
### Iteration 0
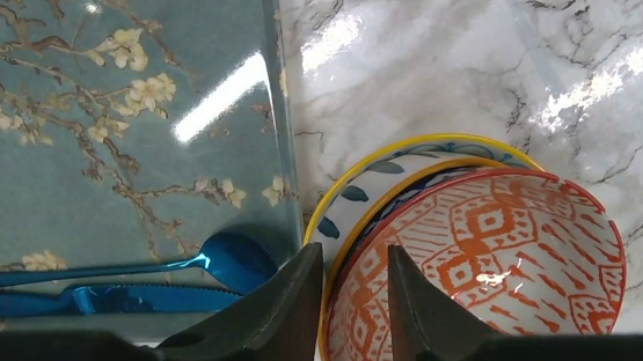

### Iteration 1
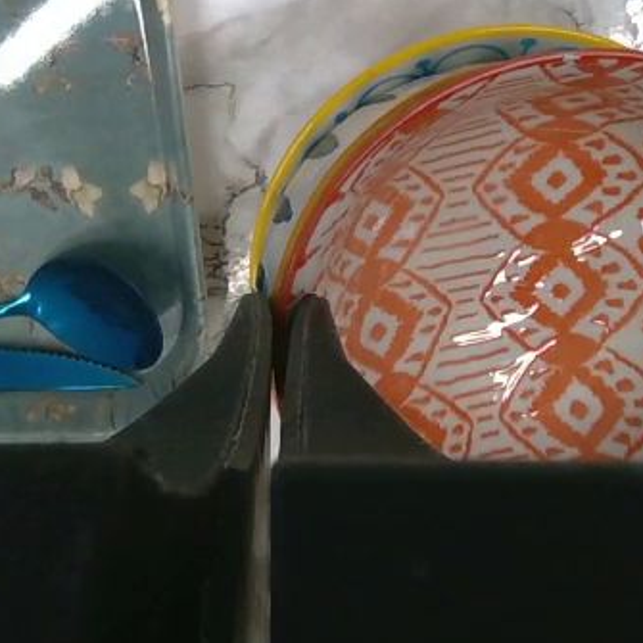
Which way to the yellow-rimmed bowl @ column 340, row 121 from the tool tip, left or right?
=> right
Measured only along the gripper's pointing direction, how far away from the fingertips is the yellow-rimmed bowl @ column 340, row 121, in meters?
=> ~0.035 meters
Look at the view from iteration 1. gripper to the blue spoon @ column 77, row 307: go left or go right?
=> left
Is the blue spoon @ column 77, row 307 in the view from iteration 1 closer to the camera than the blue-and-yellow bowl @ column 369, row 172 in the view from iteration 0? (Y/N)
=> N
